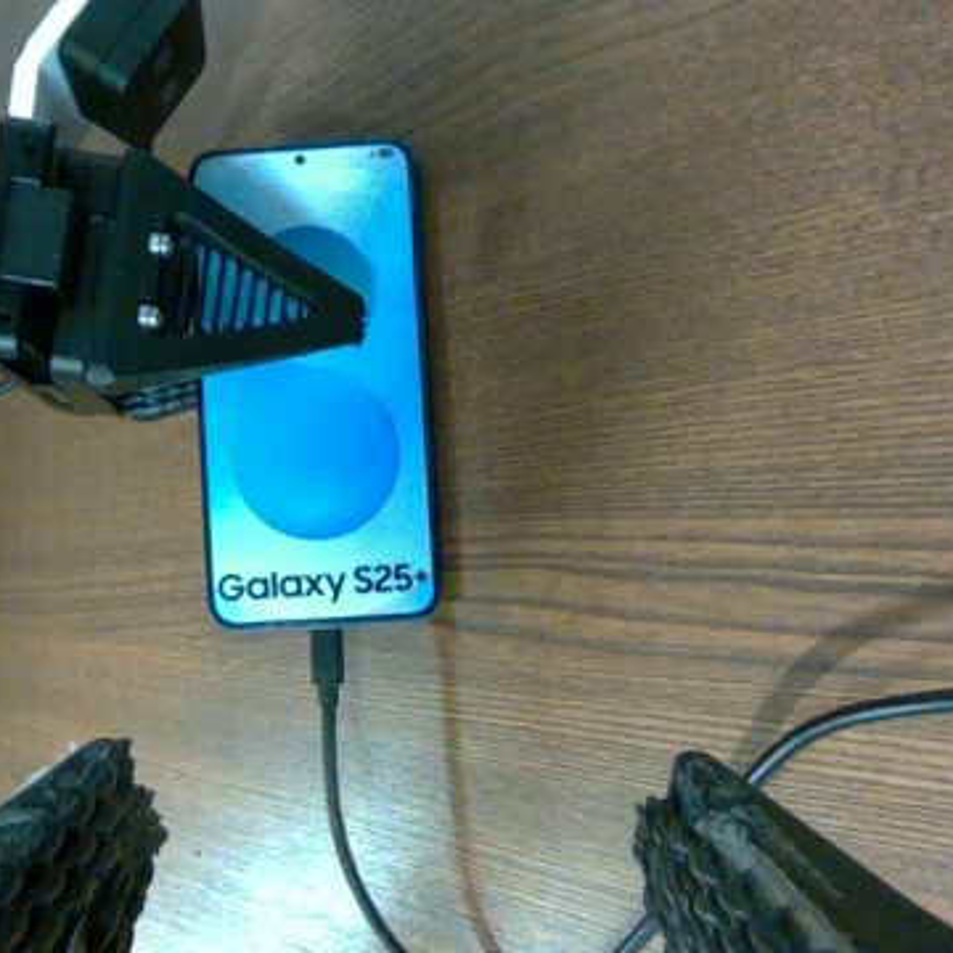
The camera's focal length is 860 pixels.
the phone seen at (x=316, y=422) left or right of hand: left
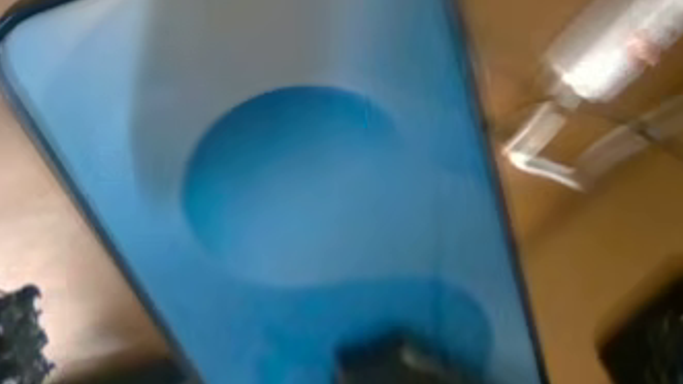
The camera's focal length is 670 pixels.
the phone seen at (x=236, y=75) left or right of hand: left
